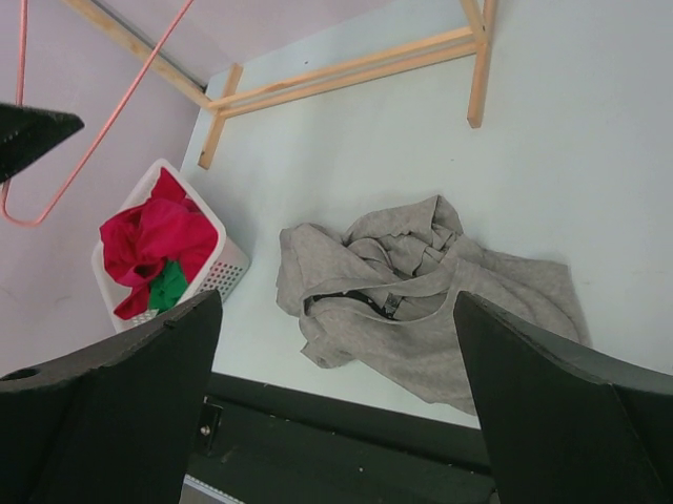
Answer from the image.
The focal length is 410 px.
(1) How much farther from the viewer is the spot at <612, 171> than the spot at <124, 355> in metres?
Solution: around 0.357 m
(2) Estimate the distance that separates the t-shirt at <421, 285> and the spot at <533, 195>. (in metres)
Solution: around 0.173 m
(3) Please identify which of the spot at <51, 488> and the spot at <184, 61> is nearest the camera.
Solution: the spot at <51, 488>
(4) Taking the spot at <533, 195> as the reference, how far behind it is the spot at <252, 223> in depth in metres?
Solution: around 0.272 m
